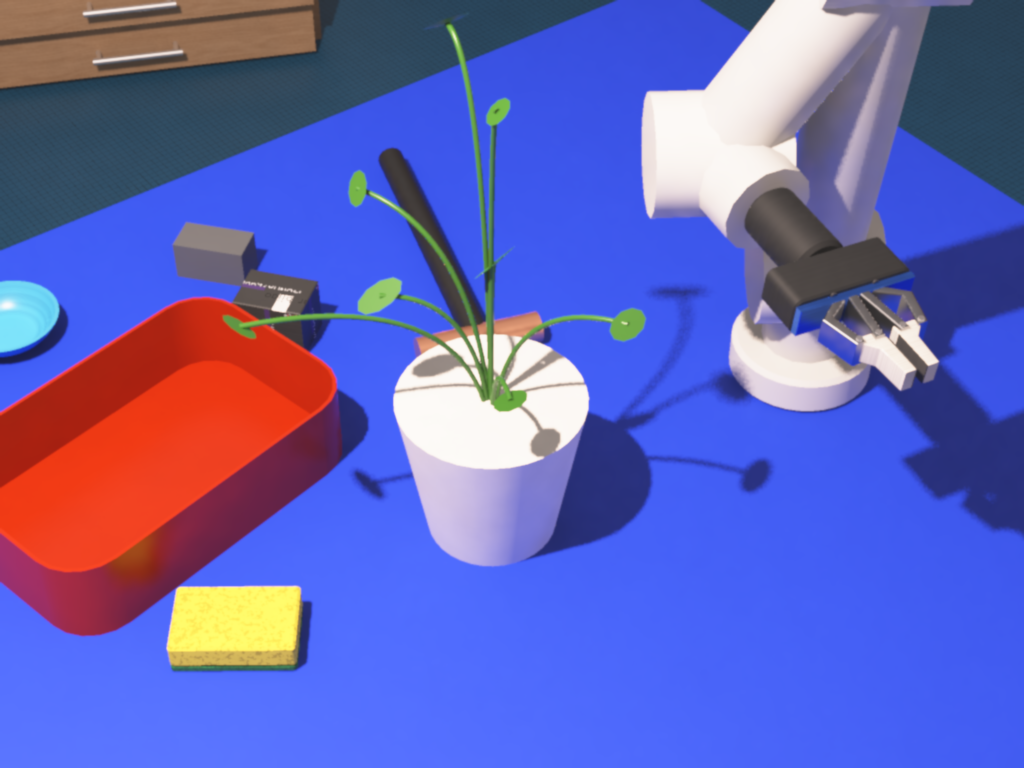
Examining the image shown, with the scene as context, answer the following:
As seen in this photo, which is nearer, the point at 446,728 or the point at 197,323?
the point at 446,728

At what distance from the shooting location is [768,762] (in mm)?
1241

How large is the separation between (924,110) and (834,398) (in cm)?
159.5

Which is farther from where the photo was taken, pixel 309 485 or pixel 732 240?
pixel 309 485

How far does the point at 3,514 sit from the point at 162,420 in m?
0.15

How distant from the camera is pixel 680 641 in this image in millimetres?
1319

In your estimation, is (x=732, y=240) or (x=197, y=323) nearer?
(x=732, y=240)

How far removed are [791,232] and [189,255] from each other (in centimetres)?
61.7

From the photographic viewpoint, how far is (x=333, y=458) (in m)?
1.44

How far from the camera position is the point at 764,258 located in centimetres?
141.7

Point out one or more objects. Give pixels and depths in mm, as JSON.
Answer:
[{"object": "hammer", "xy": [449, 293], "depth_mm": 1576}, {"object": "bin", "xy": [155, 458], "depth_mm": 1452}]

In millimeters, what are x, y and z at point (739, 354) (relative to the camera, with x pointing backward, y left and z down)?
(-1504, -192, -25)

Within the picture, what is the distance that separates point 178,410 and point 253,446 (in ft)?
0.26

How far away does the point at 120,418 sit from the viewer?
4.875 feet

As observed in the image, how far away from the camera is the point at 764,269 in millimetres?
1418

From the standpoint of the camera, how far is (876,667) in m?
1.30

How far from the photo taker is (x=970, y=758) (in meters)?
1.24

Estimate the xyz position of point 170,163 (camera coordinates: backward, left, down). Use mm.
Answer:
(-2842, 545, -352)
